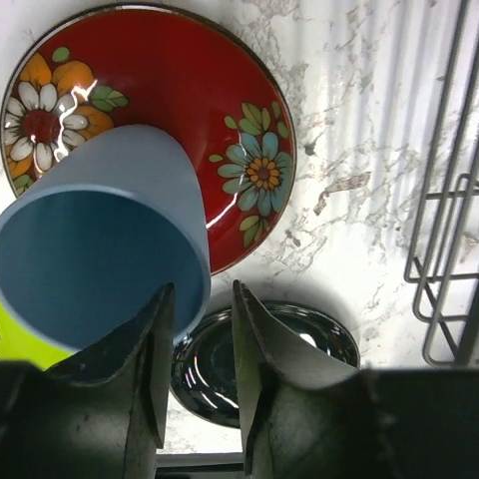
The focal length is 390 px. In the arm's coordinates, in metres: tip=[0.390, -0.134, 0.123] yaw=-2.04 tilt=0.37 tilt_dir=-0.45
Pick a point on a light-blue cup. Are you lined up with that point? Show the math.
Light-blue cup: at (97, 264)
Going straight down, the gripper lands at: (202, 289)
Offset right in the picture ≈ -0.052 m
Offset up in the picture ≈ -0.014 m, after correcting for the viewing angle (in raw pixels, the point is above the landing spot)
Picture right, in the arm's axes = (cos(yaw), sin(yaw)) = (cos(-2.04), sin(-2.04)) = (-0.452, -0.892)
Picture up, in the arm's axes = (-sin(yaw), cos(yaw)) = (0.892, -0.452)
Move = offset right × picture right + offset up × picture up = -0.052 × (-0.452, -0.892) + (-0.014) × (0.892, -0.452) = (0.011, 0.053) m
Target = tip + move = (0.390, -0.134) + (0.011, 0.053) = (0.401, -0.081) m
Length of the move = √(0.011² + 0.053²) = 0.054 m
Lined up (within 0.02 m)? 0.054 ≥ 0.02, so no
